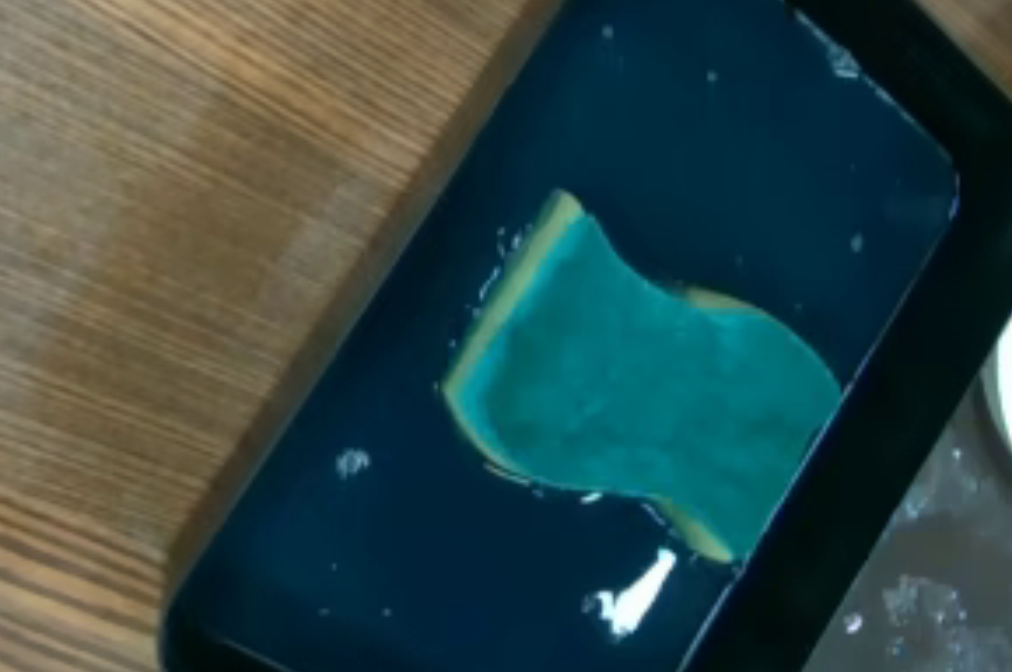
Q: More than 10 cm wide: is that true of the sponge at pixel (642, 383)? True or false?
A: False
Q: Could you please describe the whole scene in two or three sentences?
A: A teal sponge with a yellowish edge and wavy sides lies in a dark, rectangular tray-like container that has a shiny inner surface. Brown, striped wood grain fills the left side of the view, and a grey surface with pale specks shows at the lower right.
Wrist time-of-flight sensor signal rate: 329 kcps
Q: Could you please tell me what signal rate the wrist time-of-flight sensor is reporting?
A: The wrist time-of-flight sensor is reporting a signal rate of 329 kcps.
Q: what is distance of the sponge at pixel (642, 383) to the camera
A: 32.3 cm
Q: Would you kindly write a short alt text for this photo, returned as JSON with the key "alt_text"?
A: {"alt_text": "A teal and yellow sponge in a dark rectangular tray beside a brown wood-grain surface"}
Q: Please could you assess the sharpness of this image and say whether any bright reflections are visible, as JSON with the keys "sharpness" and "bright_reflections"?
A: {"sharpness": "somewhat soft and blurry", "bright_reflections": true}
